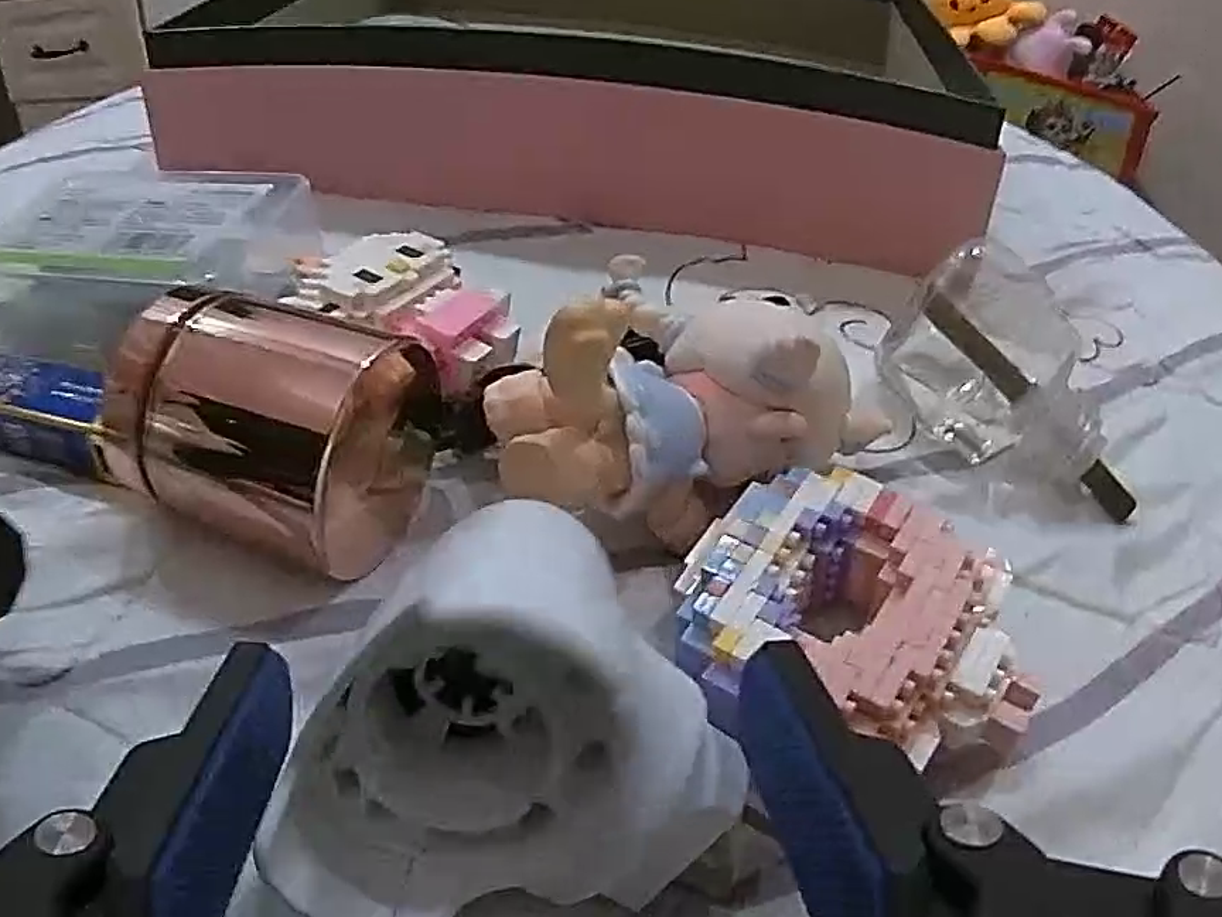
Question: Left or right: which way does the white figurine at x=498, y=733 travel to reach the rose-gold cylinder in this shot?
Answer: left

Question: If someone dragged the white figurine to the drawer at x=67, y=43, would that drag bring the object closer to the camera or farther from it?
Answer: farther

Question: In the image, is the drawer at x=67, y=43 down or up with respect to the white figurine?
Answer: up

Question: Starting from the white figurine, which way in the image do you go to reach the rose-gold cylinder: up or down?
Answer: up

Question: Hey, can you tell me if the rose-gold cylinder is narrower than 6.1 cm? Write 1 for yes and 0 for no.
Answer: 1

Question: Left or right: which way does the rose-gold cylinder travel to reach the drawer at x=67, y=43 in this shot?
Answer: left

Question: With the camera as the reference point, is the drawer at x=67, y=43 farther or closer than the rose-gold cylinder?
Answer: farther

